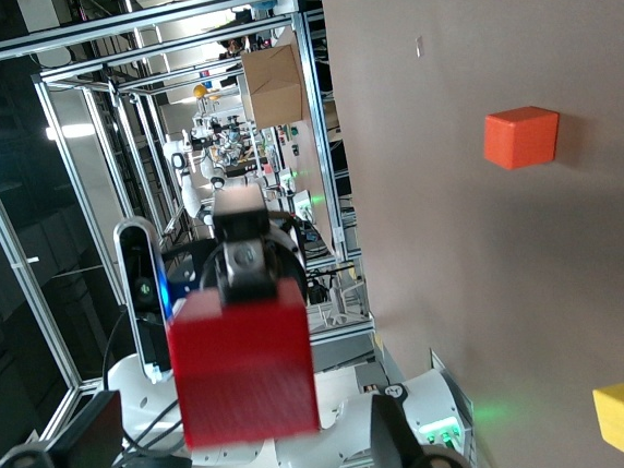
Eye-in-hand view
Prompt: Which side of the red block at <242, 363>, right or left as the camera sees it, would you poke so that it slides farther from the orange cube at <520, 134>?
Response: right

Prompt: Which side of the red block at <242, 363> would I tap, left or right as seen in the image, to move it closer to the orange cube at <520, 134>?
Response: left

Prompt: If the robot must leave behind whichever item appears nearer the bottom of the photo, which of the red block at <242, 363> or the orange cube at <520, 134> does it take?
Response: the orange cube

